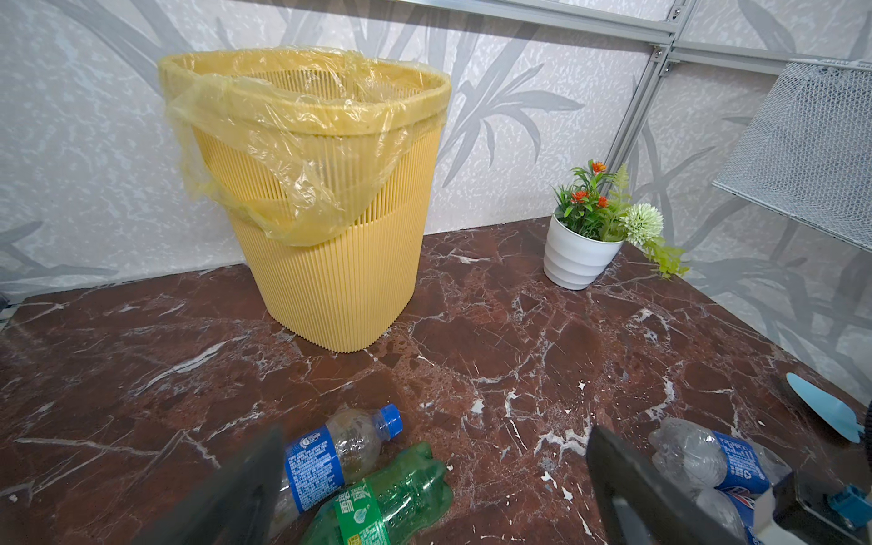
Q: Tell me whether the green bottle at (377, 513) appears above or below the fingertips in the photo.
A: The green bottle at (377, 513) appears below the fingertips in the photo.
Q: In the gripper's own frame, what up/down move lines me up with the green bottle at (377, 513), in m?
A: The up/down offset of the green bottle at (377, 513) from the tool axis, in the gripper's frame, is 0.184 metres down.
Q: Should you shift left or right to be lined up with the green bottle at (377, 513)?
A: Left, that's it.
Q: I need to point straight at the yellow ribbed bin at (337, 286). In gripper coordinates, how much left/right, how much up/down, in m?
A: To line the gripper up with the yellow ribbed bin at (337, 286) in its own frame, it should move 0.104 metres left and 0.079 metres down.
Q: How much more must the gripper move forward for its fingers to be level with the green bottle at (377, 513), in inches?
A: 3.0 inches in the pointing direction.
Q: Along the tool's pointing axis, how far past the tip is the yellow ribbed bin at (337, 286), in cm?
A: Roughly 23.6 centimetres.
